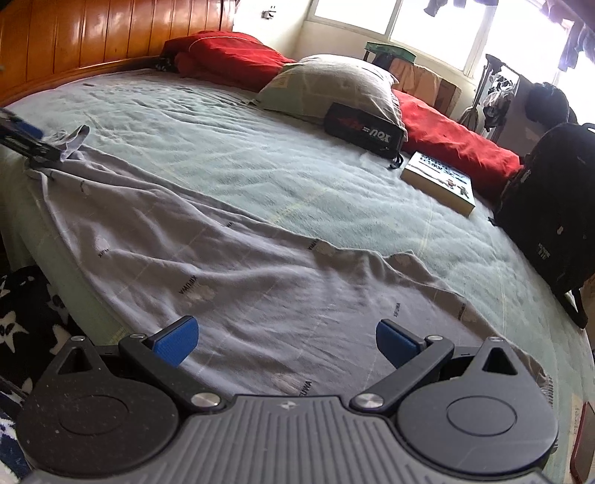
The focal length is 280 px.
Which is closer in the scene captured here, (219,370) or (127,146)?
(219,370)

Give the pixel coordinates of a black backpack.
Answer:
(550, 219)

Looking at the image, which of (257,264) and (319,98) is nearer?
(257,264)

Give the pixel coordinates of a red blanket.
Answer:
[227,56]

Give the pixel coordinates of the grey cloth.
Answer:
(238,267)

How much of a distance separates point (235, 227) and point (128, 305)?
131 millimetres

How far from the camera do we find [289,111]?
694 mm

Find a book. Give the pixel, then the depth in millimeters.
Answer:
[440, 182], 554 millimeters

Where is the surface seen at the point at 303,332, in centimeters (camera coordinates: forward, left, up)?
(20.9, -1.1, -5.9)

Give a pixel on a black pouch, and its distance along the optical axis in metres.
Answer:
[362,128], 0.633 metres

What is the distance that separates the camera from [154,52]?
96.0cm

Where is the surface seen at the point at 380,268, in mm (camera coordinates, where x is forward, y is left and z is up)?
(277, -95, -12)

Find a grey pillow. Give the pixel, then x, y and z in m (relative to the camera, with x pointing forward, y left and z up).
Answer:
[331, 89], at (0.669, -0.118, 0.466)

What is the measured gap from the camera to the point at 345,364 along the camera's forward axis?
19.7 centimetres

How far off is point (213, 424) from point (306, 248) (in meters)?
0.24

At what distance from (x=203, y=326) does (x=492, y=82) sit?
2202 millimetres

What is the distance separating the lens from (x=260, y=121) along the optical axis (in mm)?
601

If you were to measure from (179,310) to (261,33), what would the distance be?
2343mm

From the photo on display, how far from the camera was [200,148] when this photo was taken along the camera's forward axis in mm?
404

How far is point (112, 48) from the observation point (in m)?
0.76

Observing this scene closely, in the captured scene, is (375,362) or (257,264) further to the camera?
(257,264)

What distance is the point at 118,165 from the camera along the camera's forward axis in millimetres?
304

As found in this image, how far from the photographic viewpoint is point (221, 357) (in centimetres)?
18.1
